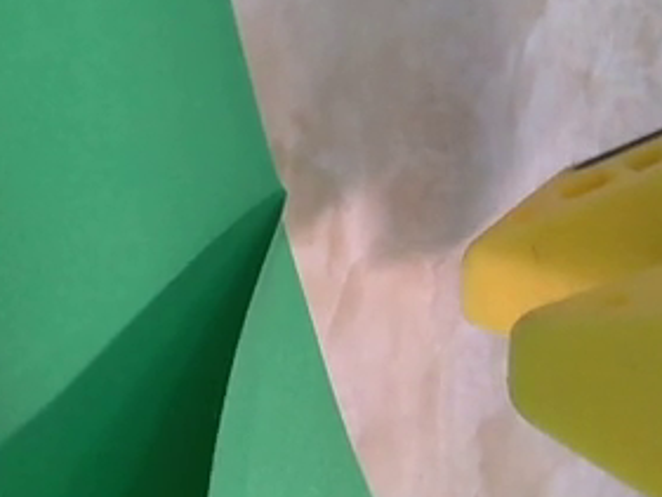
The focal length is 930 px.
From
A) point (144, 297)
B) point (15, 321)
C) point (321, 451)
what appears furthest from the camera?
point (321, 451)

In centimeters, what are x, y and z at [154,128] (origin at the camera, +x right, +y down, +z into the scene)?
(-2.4, -1.6, 12.5)

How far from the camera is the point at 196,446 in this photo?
133mm

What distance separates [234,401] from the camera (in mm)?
142

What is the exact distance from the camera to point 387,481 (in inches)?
7.52

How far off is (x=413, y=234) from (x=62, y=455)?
0.11 m

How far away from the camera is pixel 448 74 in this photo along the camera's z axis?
0.703 feet

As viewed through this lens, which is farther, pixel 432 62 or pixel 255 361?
pixel 432 62

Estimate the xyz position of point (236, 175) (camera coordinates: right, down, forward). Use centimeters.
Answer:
(-1.5, -1.1, 14.3)

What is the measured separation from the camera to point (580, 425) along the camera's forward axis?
11.9cm

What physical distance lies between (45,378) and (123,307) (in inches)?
0.64

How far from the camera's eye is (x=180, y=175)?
0.13 meters

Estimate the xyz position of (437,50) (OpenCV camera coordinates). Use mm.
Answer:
(22, -42, 209)

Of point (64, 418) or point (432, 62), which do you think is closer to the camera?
point (64, 418)

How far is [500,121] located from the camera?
0.800ft

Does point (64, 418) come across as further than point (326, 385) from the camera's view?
No

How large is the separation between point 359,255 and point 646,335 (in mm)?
75

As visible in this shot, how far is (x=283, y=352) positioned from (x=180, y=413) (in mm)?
29

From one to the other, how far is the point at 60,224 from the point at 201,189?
30mm

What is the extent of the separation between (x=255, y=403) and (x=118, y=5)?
6.4 centimetres

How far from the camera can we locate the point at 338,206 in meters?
0.17

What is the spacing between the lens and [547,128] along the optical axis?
0.908 ft

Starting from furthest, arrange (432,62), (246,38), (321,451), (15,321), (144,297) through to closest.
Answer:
(432,62) → (321,451) → (246,38) → (144,297) → (15,321)
